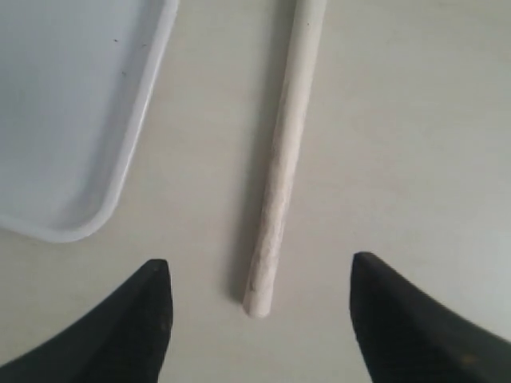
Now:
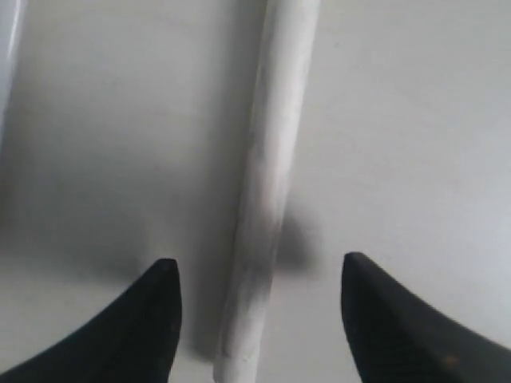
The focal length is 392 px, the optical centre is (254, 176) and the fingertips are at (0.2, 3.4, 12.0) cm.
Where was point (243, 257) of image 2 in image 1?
[264, 227]
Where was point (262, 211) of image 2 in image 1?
[276, 199]
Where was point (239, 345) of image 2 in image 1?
[260, 283]
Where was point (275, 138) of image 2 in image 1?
[286, 154]
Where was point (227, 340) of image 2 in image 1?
[253, 279]
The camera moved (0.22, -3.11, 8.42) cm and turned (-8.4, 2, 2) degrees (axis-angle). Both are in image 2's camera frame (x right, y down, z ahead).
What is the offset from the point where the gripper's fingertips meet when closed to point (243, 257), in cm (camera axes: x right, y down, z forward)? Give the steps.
Match in image 1: (264, 227)
Lens distortion: small
Corrected for the turn = (264, 227) rotated by (8.4, -2, -2) degrees = (251, 169)
Shift in y = 169 - 257 = -88 px
Pixels from centre = 169 - 176 = -7 px
Depth = (focal length × move down - pixels from centre × move ahead) / shift = (392 × (-3.11) - (-7) × 8.42) / (-88) = (-1219.12 - (-58.94)) / (-88) = -1160.18 / (-88) = 13.2 cm
Right of the camera = (x - centre x) × depth / focal length = (243 - 254) × 13.2 / 392 = -0.4 cm
Down from the camera = (y - centre y) × depth / focal length = (257 - 176) × 13.2 / 392 = 2.7 cm
Offset = (right, down, depth) - fingertips = (-0.4, 2.7, 13.2) - (0.2, 3.4, 12.0) = (-0.6, -0.7, 1.2) cm
Between the fingers? maybe
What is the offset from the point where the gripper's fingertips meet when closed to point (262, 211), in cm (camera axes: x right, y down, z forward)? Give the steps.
Match in image 1: (276, 199)
Lens distortion: small
Corrected for the turn = (276, 199) rotated by (8.4, -2, -2) degrees = (262, 141)
Shift in y = 141 - 211 = -70 px
Pixels from centre = 141 - 176 = -35 px
Depth = (focal length × move down - pixels from centre × move ahead) / shift = (392 × (-3.11) - (-35) × 8.42) / (-70) = (-1219.12 - (-294.7)) / (-70) = -924.42 / (-70) = 13.2 cm
Right of the camera = (x - centre x) × depth / focal length = (262 - 254) × 13.2 / 392 = 0.3 cm
Down from the camera = (y - centre y) × depth / focal length = (211 - 176) × 13.2 / 392 = 1.2 cm
Offset = (right, down, depth) - fingertips = (0.3, 1.2, 13.2) - (0.2, 3.4, 12.0) = (0.1, -2.2, 1.2) cm
Between the fingers? no
